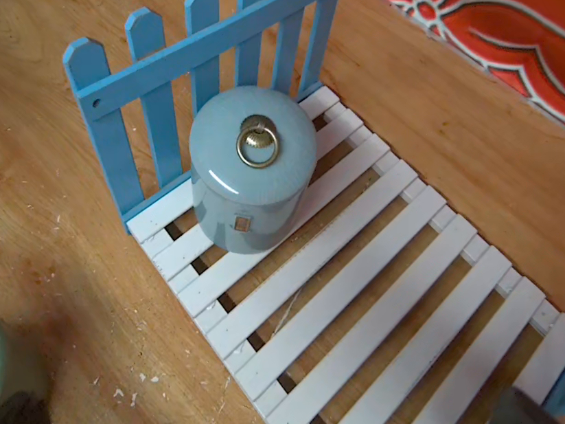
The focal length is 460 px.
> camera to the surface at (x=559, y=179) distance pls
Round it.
approximately 44cm
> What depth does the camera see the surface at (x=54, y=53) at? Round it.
approximately 42cm
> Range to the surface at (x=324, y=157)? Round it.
approximately 40cm
